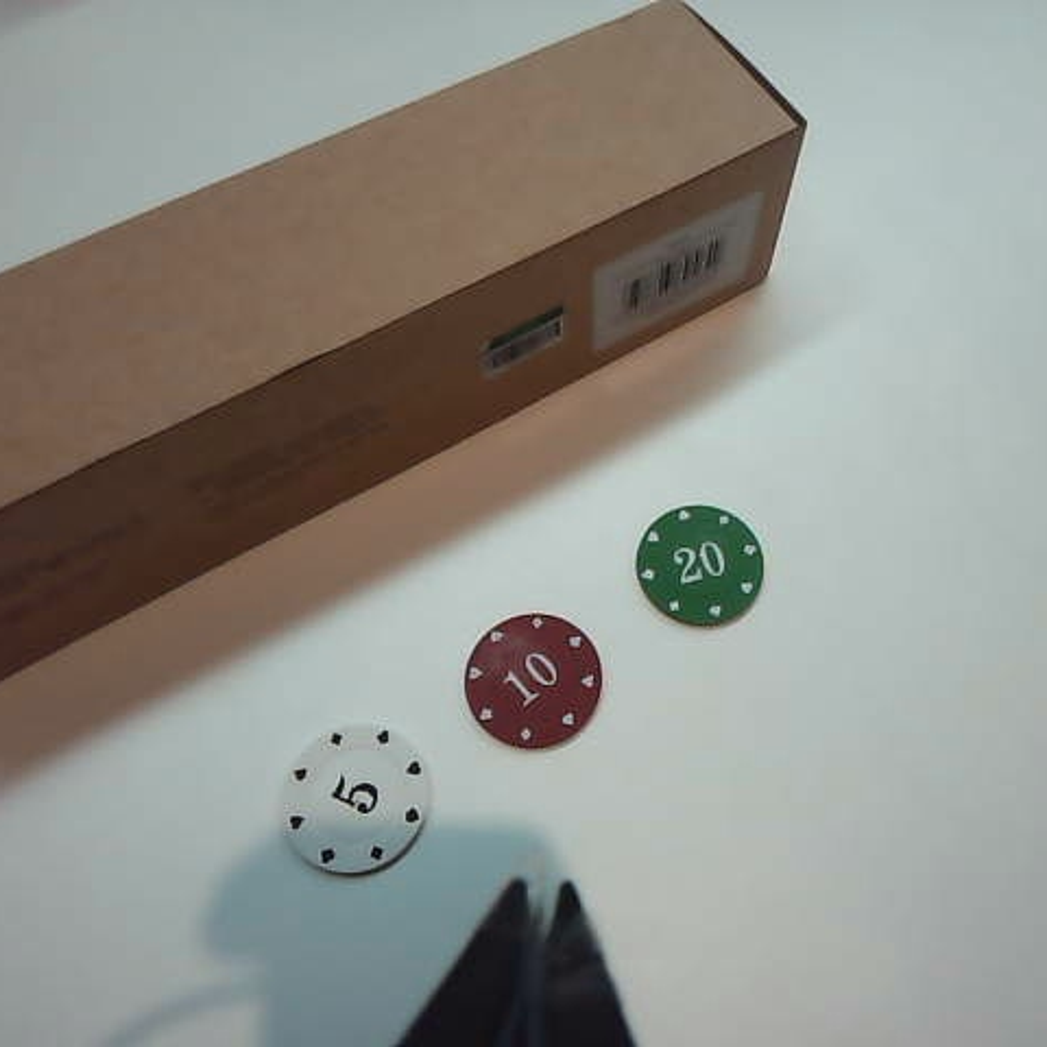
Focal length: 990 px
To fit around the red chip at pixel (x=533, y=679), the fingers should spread four centimetres.
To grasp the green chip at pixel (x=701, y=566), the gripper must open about four centimetres.
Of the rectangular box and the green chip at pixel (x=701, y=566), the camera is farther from the green chip.
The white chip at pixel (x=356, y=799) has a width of four centimetres.
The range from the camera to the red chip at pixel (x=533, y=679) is twenty-eight centimetres.
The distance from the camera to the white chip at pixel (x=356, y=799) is twenty-seven centimetres.
